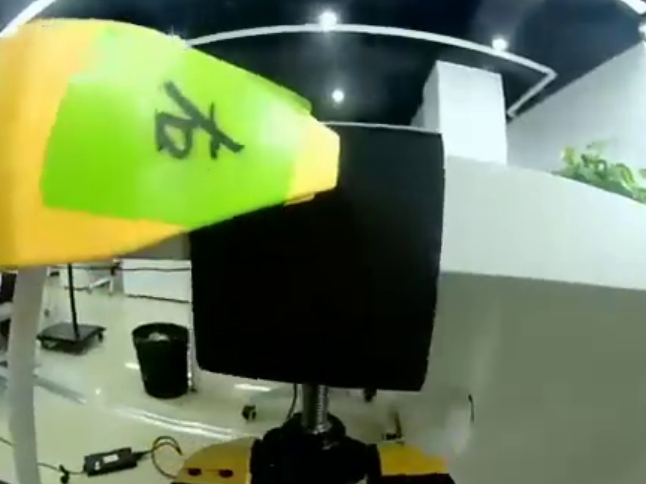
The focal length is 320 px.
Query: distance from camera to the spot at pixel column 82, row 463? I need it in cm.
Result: 60.5 cm
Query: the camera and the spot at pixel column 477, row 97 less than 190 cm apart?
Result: No
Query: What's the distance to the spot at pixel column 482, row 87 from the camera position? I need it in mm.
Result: 2795 mm
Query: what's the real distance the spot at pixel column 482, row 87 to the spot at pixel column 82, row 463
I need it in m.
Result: 4.089 m
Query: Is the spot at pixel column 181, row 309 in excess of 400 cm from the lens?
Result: No
